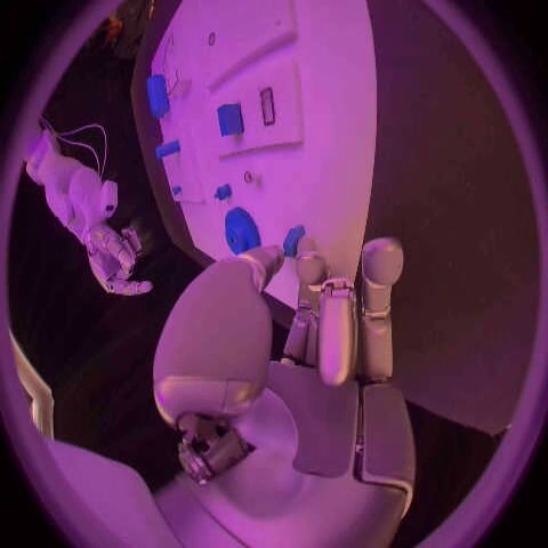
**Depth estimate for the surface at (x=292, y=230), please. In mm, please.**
138 mm

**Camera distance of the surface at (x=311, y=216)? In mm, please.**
132 mm

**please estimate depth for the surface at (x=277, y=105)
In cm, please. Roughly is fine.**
9 cm

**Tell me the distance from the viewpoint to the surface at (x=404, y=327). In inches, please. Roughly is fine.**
5 in

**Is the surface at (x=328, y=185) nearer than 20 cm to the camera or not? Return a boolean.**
True

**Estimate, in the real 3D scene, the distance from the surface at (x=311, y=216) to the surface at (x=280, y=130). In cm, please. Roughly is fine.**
6 cm

